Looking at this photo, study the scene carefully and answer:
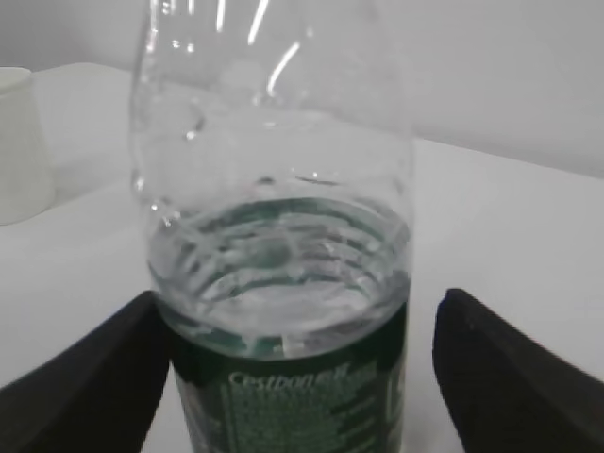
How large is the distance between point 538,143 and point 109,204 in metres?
0.316

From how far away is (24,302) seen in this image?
0.242 meters

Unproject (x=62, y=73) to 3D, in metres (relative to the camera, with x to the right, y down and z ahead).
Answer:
(-0.348, -0.197, 0.674)

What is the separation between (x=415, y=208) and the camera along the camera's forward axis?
0.303 m

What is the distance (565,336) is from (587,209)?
12.0cm

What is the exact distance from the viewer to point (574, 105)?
0.316 m

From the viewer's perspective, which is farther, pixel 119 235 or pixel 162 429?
pixel 119 235

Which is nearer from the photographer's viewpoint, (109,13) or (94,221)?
(94,221)

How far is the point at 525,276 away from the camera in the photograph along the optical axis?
0.786 feet

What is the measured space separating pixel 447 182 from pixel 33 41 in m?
0.808

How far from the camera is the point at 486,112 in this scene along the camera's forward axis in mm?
366

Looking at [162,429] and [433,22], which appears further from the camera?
[433,22]

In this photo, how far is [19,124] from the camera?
0.292m

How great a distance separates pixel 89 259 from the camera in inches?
10.72

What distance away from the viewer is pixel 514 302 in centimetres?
22.4

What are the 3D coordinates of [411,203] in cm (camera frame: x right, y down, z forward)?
(7.1, -0.4, 30.7)

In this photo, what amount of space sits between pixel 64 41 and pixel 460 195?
704mm
